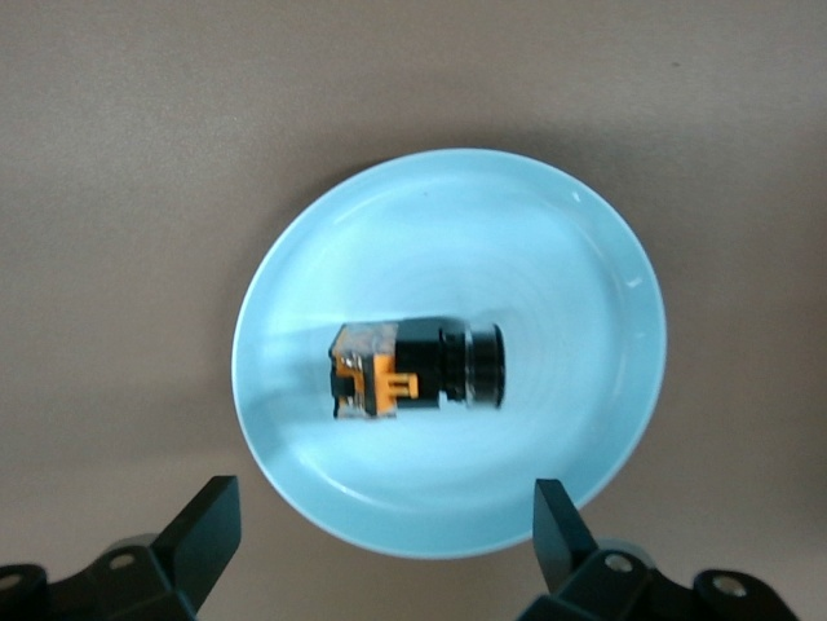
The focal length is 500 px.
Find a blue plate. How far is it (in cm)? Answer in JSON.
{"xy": [582, 246], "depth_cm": 21.1}
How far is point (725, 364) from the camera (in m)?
0.251
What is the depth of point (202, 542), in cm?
12.5
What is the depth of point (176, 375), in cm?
21.4
